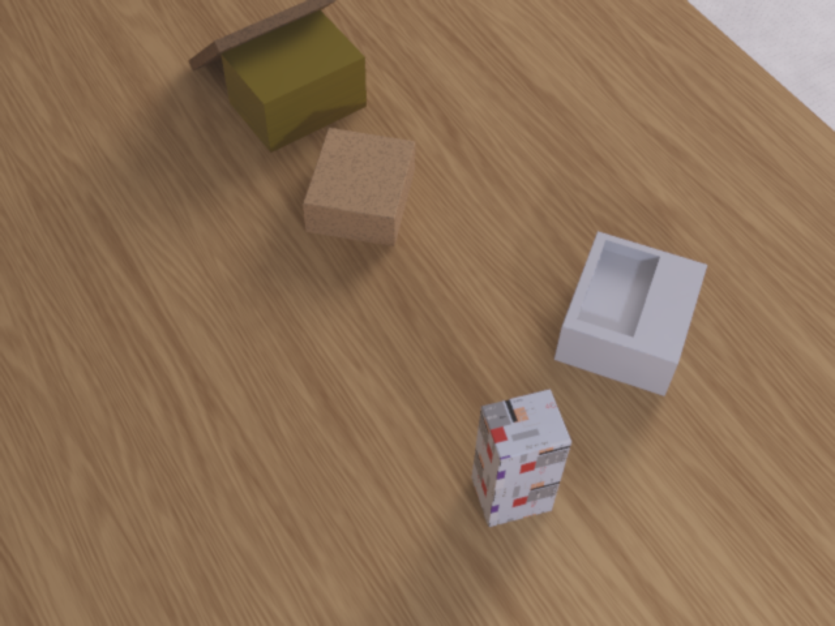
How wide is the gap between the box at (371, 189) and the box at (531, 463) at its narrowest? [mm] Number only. 235
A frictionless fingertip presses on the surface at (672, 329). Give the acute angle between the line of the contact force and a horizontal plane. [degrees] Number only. 90
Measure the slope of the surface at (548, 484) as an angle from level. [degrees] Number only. 90
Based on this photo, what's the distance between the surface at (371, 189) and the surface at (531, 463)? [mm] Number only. 321
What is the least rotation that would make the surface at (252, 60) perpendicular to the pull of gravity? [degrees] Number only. 0
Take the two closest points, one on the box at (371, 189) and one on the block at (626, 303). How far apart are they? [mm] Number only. 169
